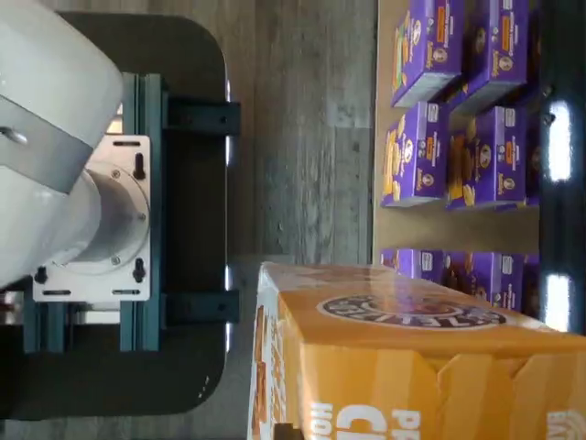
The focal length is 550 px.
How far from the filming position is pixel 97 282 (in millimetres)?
626

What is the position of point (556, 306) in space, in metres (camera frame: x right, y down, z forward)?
(0.176, 0.053, 0.383)

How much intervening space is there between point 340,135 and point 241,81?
217 mm

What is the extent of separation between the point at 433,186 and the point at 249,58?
18.78 inches

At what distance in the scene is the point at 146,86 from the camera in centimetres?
65.5

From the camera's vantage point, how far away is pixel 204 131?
2.253 ft

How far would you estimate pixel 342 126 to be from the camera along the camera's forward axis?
42.44 inches

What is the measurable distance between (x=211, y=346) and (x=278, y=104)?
54.1 centimetres

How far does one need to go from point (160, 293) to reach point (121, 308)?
4.8cm

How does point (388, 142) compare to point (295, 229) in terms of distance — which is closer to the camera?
point (388, 142)

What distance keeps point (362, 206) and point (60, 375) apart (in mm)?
612

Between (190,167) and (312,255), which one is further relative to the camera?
(312,255)

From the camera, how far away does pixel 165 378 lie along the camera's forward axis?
69.6 cm

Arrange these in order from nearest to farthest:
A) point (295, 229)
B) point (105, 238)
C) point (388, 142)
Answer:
1. point (105, 238)
2. point (388, 142)
3. point (295, 229)

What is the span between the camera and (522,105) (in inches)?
36.45

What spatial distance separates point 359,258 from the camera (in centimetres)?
107.0

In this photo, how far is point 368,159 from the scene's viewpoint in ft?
3.540

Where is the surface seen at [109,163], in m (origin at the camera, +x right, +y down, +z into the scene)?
(-0.216, -0.075, 0.626)

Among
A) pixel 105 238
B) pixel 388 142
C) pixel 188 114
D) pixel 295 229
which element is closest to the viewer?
pixel 105 238

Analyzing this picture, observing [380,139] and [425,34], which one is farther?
[380,139]

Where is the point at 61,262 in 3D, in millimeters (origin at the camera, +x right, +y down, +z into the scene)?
(-212, 29, 493)

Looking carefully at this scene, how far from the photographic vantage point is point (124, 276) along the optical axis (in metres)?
0.630

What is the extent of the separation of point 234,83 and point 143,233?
1.710ft
